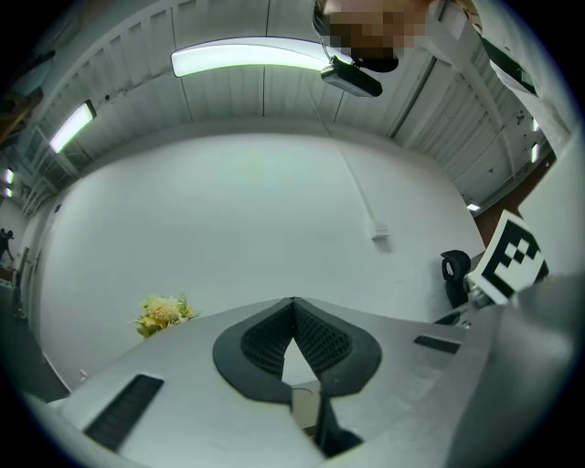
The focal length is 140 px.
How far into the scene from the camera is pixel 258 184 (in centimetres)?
67.9

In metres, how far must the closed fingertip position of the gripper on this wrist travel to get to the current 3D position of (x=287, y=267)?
0.409

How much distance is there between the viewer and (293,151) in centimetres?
84.4

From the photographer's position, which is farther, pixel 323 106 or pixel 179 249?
pixel 323 106

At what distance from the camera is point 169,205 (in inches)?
22.60

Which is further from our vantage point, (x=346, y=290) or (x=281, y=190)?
(x=281, y=190)

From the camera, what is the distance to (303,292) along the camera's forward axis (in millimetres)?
475

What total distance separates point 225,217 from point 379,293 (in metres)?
0.746

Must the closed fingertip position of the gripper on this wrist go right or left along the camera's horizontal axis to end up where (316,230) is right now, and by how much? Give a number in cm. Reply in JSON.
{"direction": "right", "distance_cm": 10.2}

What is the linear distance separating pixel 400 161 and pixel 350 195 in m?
0.929

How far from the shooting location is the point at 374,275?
1.729 feet

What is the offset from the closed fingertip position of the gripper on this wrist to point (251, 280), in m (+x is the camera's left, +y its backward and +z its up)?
(0.152, -0.366, -0.122)

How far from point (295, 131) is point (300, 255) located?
3.397ft

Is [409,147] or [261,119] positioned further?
[409,147]

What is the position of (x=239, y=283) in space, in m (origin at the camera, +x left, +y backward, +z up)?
(0.190, -0.465, -0.188)

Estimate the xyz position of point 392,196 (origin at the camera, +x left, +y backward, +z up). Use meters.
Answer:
(-0.664, -0.772, 0.238)

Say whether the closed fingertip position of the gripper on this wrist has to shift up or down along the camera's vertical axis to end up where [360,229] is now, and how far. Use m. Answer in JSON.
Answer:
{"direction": "up", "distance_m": 0.064}

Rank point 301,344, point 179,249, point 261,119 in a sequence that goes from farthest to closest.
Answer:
point 261,119
point 179,249
point 301,344

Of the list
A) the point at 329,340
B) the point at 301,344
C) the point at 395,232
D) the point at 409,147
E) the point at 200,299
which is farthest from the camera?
the point at 409,147

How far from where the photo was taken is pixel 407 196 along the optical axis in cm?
79.8

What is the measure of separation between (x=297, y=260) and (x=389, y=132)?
1.953 metres

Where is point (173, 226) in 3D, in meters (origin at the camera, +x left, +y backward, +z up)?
(0.552, -0.529, 0.028)

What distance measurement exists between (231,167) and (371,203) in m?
0.830

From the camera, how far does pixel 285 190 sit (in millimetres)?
676

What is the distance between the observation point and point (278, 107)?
3.511ft

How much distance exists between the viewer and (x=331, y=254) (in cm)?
55.1

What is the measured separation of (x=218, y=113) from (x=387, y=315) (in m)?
1.990
